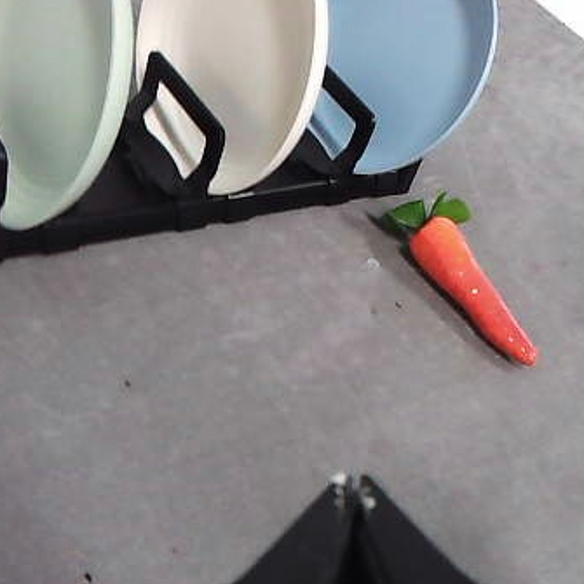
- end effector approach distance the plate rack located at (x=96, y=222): 40.7 cm
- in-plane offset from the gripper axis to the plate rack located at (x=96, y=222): 17.0 cm left, 3.8 cm down
